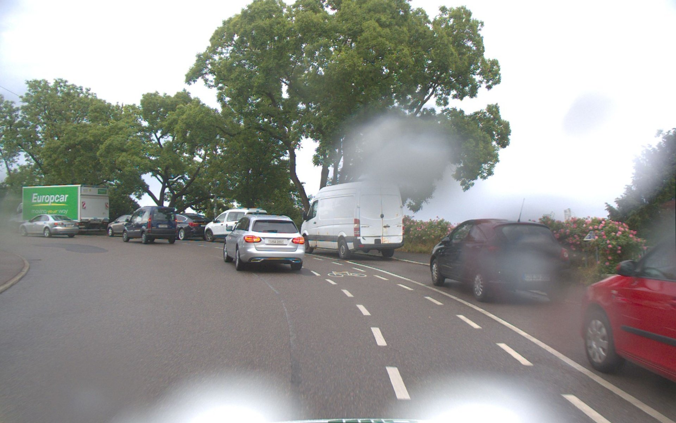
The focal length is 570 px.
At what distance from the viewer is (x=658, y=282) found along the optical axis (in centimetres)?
499

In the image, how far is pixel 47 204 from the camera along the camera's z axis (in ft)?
137

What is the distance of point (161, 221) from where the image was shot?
28135 millimetres

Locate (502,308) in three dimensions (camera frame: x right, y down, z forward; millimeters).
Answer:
(2644, 1598, 9469)

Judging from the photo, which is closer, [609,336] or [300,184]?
[609,336]

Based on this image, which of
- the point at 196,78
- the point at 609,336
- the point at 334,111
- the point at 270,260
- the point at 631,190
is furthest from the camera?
the point at 196,78

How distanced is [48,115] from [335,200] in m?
49.5

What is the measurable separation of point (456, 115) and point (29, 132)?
45474 mm

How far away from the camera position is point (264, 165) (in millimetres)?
35992

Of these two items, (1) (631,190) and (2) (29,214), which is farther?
(2) (29,214)

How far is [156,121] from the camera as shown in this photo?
4116 cm

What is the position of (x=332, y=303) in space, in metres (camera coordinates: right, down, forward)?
(-0.18, 1.54, 9.59)

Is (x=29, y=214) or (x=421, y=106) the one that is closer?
(x=421, y=106)

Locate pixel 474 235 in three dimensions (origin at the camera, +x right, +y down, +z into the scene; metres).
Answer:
(2.58, 0.51, 11.21)

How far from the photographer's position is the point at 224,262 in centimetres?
1734

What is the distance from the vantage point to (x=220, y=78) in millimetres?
30013

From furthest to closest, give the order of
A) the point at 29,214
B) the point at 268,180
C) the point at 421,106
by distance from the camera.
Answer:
the point at 29,214
the point at 268,180
the point at 421,106

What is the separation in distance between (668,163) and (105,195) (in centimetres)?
3632

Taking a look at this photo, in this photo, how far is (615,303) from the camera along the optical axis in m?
5.58

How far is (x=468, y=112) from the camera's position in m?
31.3

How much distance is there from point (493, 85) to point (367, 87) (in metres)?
6.75

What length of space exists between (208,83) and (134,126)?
10.9 meters

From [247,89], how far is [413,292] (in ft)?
63.2
